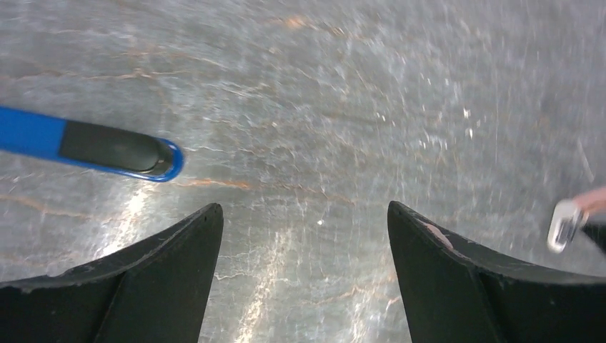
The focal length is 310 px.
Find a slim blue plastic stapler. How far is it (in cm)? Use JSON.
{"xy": [108, 146], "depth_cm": 20.3}
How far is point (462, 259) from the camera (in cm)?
8.1
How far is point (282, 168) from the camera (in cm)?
29.9
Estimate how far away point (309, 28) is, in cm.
31.0
